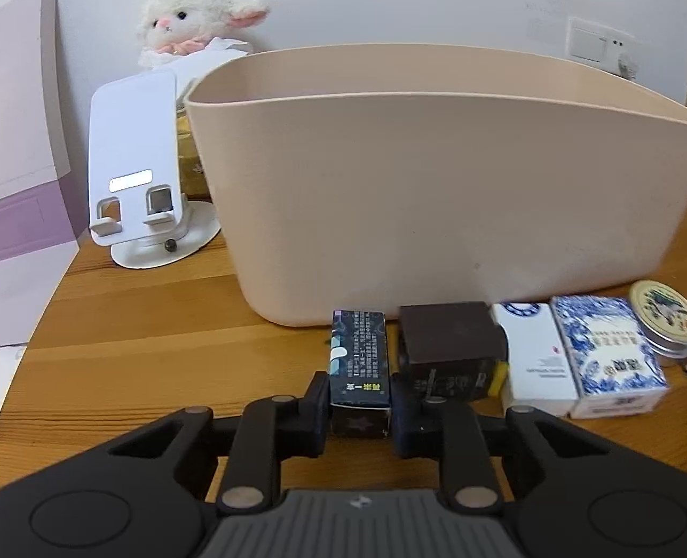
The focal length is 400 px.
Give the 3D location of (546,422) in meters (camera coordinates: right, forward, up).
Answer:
(0.050, 0.085, -0.035)

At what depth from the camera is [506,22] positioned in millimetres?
483

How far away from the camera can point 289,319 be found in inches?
7.59

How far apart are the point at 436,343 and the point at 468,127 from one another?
83 mm

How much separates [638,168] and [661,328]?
84 mm

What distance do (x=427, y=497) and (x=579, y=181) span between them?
0.14 metres

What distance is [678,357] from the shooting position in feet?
0.51

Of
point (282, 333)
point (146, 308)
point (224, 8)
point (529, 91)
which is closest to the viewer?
point (282, 333)

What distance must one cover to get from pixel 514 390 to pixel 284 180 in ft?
0.41

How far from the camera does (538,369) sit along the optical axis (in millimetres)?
157

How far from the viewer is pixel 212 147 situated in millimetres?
136

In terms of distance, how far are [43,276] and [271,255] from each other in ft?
1.78

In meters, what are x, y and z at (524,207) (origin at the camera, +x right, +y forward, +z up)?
(0.075, 0.152, 0.030)

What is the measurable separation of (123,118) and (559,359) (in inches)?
11.60

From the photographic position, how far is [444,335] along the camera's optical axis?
0.511 ft

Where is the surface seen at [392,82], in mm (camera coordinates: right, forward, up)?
(39, 295, 160)

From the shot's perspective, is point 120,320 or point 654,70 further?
point 654,70

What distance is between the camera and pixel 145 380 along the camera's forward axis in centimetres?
18.2

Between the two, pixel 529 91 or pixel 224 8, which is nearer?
pixel 529 91

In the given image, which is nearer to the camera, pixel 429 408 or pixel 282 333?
pixel 429 408

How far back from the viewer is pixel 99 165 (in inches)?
8.82

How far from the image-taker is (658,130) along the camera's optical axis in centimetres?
12.8

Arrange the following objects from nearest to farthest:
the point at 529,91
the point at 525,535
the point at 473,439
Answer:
the point at 525,535, the point at 473,439, the point at 529,91
